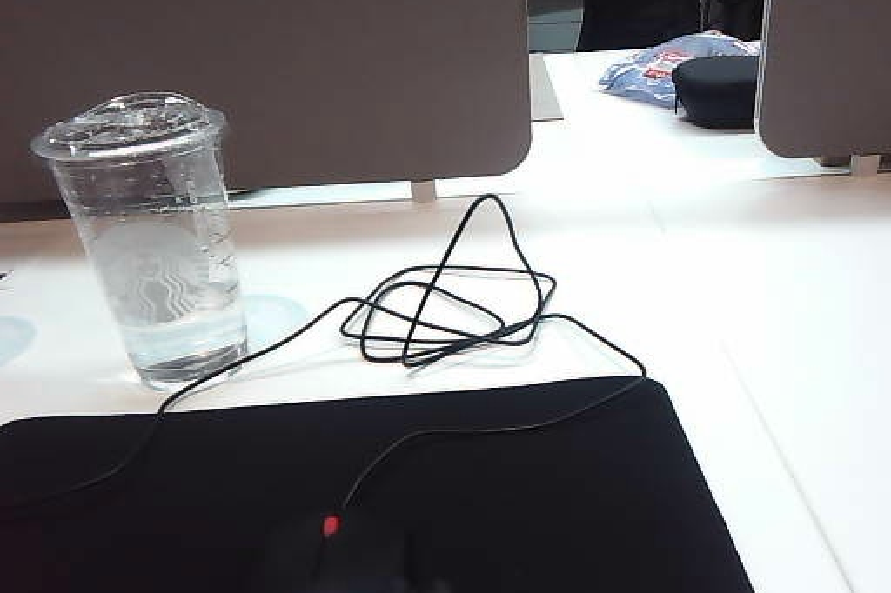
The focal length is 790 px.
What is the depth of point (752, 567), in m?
0.314
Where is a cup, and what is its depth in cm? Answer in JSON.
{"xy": [136, 164], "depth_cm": 39.5}
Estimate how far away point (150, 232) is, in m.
0.413
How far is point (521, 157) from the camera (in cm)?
71.5
